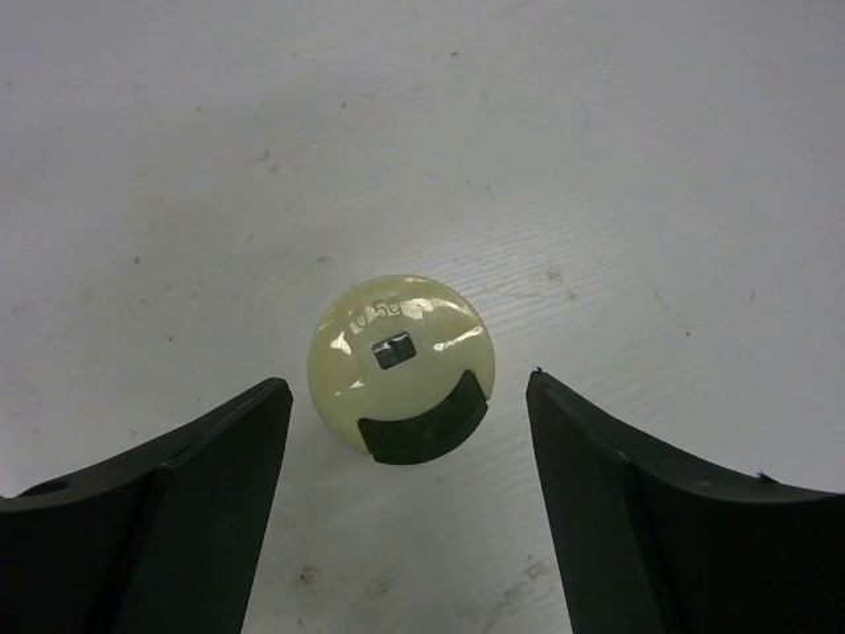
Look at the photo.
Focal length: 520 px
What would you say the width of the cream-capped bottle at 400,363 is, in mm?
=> Approximately 46 millimeters.
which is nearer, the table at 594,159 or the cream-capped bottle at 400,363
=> That would be the cream-capped bottle.
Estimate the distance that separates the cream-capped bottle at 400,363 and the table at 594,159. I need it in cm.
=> They're about 17.6 centimeters apart.
